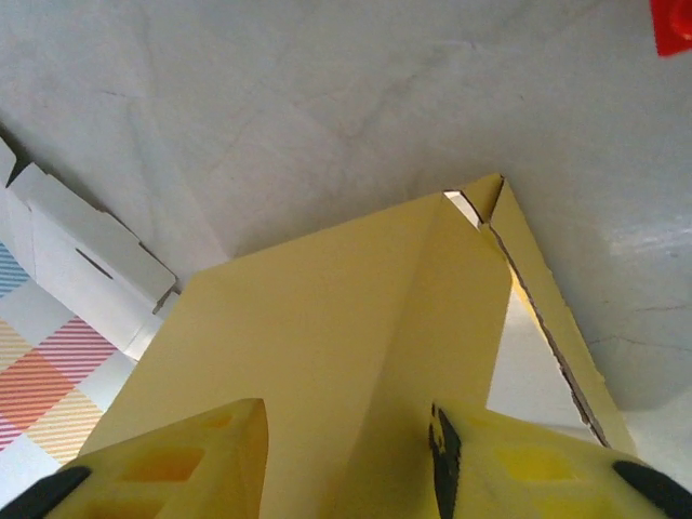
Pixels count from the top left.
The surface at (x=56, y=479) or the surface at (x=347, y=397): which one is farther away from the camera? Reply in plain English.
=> The surface at (x=347, y=397) is the farther one.
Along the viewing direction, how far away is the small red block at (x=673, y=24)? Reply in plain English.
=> Approximately 8.4 cm.
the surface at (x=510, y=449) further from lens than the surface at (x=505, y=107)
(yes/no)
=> no
